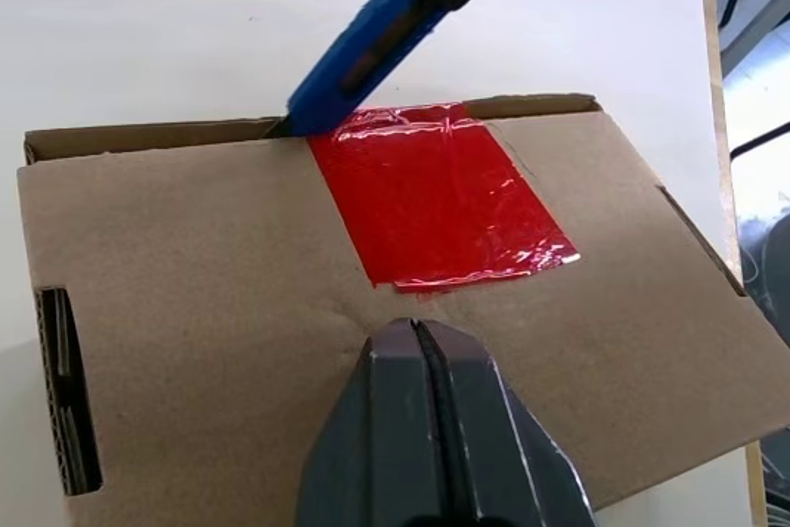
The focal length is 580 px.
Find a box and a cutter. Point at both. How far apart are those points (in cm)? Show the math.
Box: pixel (226, 324), depth ~ 9.9 cm
Cutter: pixel (383, 30), depth ~ 11.9 cm
Gap in the image plane ~ 6.5 cm
Depth gap = 11.9 - 9.9 = 2.0 cm
Total distance = sqrt(gap in the image plane**2 + depth gap**2) = sqrt(6.5**2 + 2.0**2) = 6.8 cm
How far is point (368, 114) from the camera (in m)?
0.138
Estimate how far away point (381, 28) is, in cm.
11.8
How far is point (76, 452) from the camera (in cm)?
8.4
